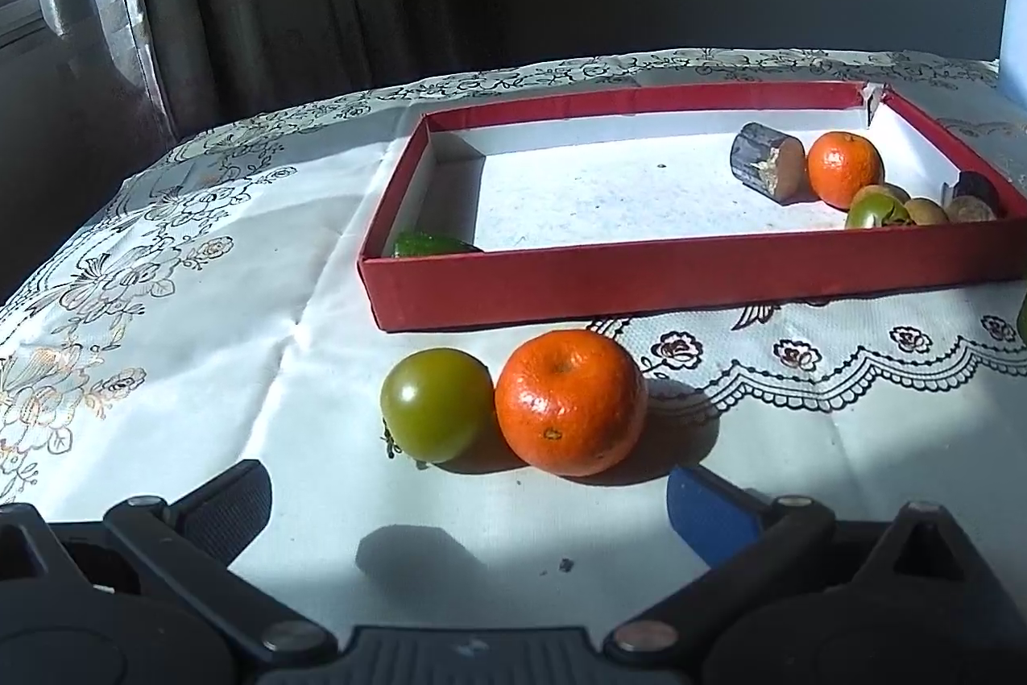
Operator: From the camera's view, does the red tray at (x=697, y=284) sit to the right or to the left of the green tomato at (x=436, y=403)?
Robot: right
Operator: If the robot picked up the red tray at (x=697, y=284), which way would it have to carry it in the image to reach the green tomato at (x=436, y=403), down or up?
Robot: down
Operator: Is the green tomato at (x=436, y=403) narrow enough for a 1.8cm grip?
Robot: Nope
